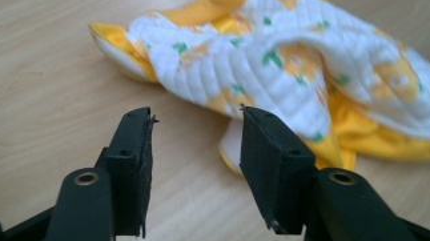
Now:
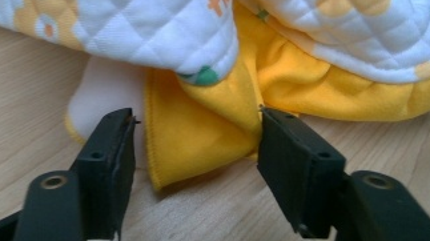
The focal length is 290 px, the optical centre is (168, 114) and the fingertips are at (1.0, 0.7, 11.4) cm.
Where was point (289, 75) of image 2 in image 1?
[352, 129]
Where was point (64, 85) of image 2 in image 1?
[201, 128]
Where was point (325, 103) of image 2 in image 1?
[374, 147]
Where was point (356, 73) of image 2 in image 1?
[395, 131]
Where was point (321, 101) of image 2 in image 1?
[372, 146]
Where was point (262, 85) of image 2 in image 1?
[337, 136]
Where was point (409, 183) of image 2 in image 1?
out of view
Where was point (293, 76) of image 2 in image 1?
[354, 130]
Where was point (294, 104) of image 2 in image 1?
[354, 146]
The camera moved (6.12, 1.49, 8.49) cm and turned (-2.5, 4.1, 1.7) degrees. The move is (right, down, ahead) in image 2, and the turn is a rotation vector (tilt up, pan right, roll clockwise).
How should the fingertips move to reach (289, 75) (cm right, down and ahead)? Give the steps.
In image 1: (352, 129)
Lens distortion: small
Corrected for the turn = (352, 129) rotated by (2.5, -4.1, -1.7) degrees = (324, 111)
Shift in y = 111 - 75 = 36 px
Pixels from centre = 111 - 114 = -3 px
Depth = (focal length × move down - pixels from centre × move ahead) / shift = (290 × 1.49 - (-3) × 8.49) / 36 = (432.1 - (-25.47)) / 36 = 457.57 / 36 = 12.7 cm
Right of the camera = (x - centre x) × depth / focal length = (289 - 168) × 12.7 / 290 = 5.3 cm
Down from the camera = (y - centre y) × depth / focal length = (75 - 114) × 12.7 / 290 = -1.7 cm
From the fingertips = (right, down, depth) - fingertips = (5.3, -1.7, 12.7) - (1.0, 0.7, 11.4) = (4.3, -2.4, 1.3) cm
Between the fingers? no
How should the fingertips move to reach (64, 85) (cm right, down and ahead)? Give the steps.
In image 1: (201, 128)
Lens distortion: small
Corrected for the turn = (201, 128) rotated by (2.5, -4.1, -1.7) degrees = (180, 115)
Shift in x = 180 - 64 = 116 px
Pixels from centre = 180 - 168 = 12 px
Depth = (focal length × move right - pixels from centre × move ahead) / shift = (290 × 6.12 - 12 × 8.49) / 116 = (1774.8 - 101.88) / 116 = 1672.92 / 116 = 14.4 cm
Right of the camera = (x - centre x) × depth / focal length = (64 - 168) × 14.4 / 290 = -5.2 cm
Down from the camera = (y - centre y) × depth / focal length = (85 - 114) × 14.4 / 290 = -1.4 cm
From the fingertips = (right, down, depth) - fingertips = (-5.2, -1.4, 14.4) - (1.0, 0.7, 11.4) = (-6.2, -2.1, 3.0) cm
Between the fingers? no
